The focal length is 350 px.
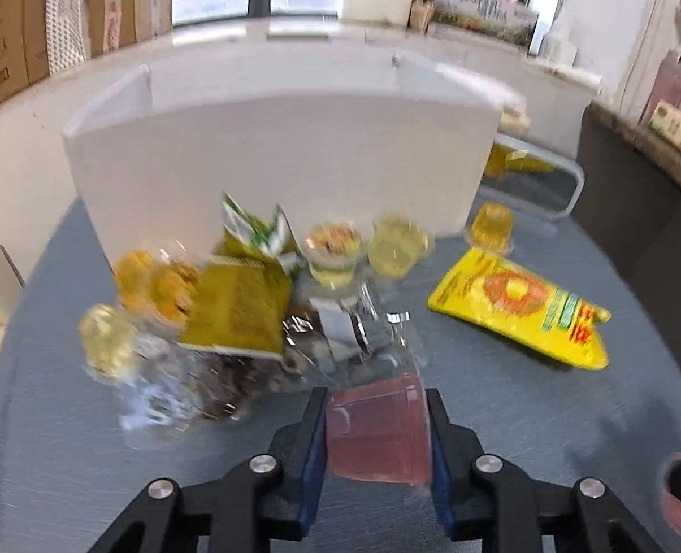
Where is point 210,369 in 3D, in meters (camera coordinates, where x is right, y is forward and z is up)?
(-0.073, 0.178, -0.050)

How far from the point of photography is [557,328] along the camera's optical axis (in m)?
0.19

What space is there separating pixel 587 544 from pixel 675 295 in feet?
4.19

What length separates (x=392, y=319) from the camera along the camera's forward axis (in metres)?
0.22

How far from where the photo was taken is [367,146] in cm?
20.9

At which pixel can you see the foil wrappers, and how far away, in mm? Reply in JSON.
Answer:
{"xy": [349, 330], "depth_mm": 196}

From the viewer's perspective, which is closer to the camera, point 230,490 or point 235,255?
point 230,490

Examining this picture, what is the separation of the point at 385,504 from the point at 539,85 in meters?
0.66

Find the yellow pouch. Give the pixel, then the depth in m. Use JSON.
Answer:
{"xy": [524, 307], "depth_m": 0.207}

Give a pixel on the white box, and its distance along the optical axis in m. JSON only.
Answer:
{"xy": [281, 166], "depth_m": 0.205}

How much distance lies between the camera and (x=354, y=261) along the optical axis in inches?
8.85

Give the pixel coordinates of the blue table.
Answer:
(72,460)

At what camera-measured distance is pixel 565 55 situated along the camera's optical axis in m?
0.56

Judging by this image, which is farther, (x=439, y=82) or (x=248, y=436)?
(x=439, y=82)

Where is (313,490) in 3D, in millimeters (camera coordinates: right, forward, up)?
(-8, 76, -54)

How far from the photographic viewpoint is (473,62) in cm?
45.2

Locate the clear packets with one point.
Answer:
(157, 397)

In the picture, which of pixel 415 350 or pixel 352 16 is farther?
pixel 352 16

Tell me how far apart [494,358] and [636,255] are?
1.16m

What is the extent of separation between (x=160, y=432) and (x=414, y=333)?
0.16m

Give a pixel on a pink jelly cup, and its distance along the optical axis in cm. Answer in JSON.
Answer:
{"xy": [380, 434], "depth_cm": 9.1}

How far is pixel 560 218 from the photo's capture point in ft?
1.09

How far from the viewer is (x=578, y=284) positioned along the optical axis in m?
0.26
